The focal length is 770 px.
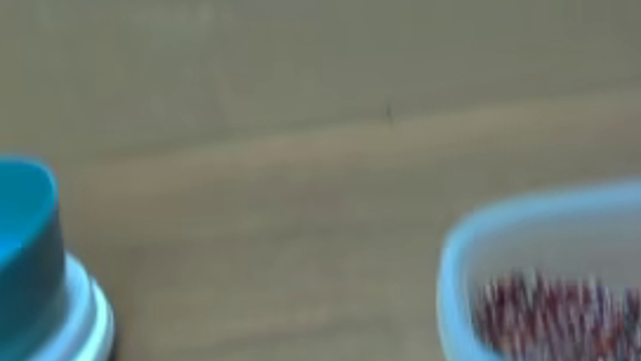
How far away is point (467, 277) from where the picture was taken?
1.072ft

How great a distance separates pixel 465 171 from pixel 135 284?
0.234 metres

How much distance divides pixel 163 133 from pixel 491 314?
16.17 inches

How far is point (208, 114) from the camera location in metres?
0.660

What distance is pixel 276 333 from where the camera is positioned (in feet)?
1.371

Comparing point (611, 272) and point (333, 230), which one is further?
point (333, 230)

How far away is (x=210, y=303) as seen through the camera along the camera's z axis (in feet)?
1.485

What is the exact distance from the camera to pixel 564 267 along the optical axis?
0.349 meters

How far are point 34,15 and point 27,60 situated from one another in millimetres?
43

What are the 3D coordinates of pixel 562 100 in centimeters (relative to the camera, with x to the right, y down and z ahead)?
(18.4, -6.2, 60.7)

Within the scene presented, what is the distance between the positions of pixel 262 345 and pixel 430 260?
4.35 inches

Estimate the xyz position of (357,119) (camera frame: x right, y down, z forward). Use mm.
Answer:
(29, -52, 648)

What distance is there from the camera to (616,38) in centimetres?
59.6

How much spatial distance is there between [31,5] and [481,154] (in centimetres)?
39.1

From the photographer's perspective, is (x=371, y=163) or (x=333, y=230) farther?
(x=371, y=163)

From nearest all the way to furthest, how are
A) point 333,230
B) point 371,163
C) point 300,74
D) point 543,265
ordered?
point 543,265
point 333,230
point 371,163
point 300,74

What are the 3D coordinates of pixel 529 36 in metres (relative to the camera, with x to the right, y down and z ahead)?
(0.158, -0.111, 0.601)

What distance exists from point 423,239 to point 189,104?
27.5 cm

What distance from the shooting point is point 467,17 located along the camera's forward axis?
23.60 inches

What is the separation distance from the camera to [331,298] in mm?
437

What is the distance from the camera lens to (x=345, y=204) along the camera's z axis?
52.7cm

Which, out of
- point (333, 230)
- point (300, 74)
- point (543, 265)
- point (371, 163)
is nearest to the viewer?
point (543, 265)
